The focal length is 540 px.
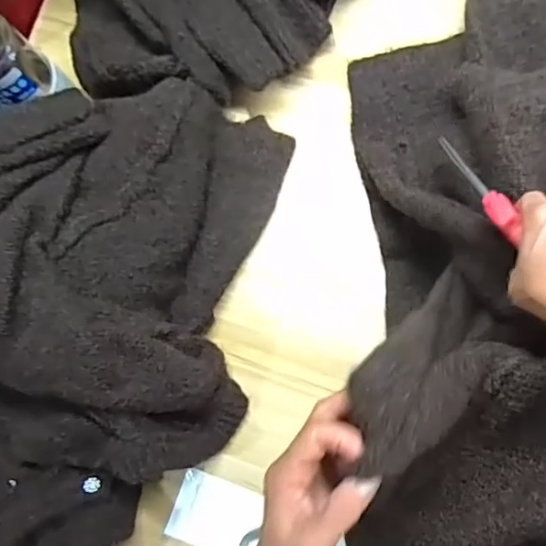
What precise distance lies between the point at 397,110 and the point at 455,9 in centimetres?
13.1

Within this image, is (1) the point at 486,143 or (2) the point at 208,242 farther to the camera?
(2) the point at 208,242

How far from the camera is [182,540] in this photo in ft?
1.807

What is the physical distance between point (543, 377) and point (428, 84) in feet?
1.239

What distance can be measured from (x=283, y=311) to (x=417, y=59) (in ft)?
1.025

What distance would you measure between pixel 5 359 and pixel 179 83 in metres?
0.337

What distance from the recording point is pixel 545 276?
32.7 cm

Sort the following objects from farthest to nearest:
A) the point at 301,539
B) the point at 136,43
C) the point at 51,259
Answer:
the point at 136,43 → the point at 51,259 → the point at 301,539

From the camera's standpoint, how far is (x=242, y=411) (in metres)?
0.565

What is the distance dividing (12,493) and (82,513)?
75 millimetres

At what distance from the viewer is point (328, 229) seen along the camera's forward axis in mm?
598

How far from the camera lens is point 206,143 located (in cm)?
62.6

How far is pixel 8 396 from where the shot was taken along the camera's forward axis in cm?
53.8

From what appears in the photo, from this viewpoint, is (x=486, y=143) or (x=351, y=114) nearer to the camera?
(x=486, y=143)

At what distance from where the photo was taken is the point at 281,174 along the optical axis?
0.622m

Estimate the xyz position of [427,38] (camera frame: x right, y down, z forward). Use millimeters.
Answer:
(177, -255, 627)

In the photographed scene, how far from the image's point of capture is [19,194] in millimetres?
570

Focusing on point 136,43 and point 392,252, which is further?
point 136,43

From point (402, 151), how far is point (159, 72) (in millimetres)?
280

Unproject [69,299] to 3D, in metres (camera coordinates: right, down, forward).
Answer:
(-0.181, 0.030, 0.522)

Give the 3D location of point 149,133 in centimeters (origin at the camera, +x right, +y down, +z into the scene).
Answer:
(-12.0, -13.5, 60.1)

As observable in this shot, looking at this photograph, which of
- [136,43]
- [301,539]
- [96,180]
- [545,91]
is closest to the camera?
[301,539]

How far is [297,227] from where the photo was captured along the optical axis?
0.605m
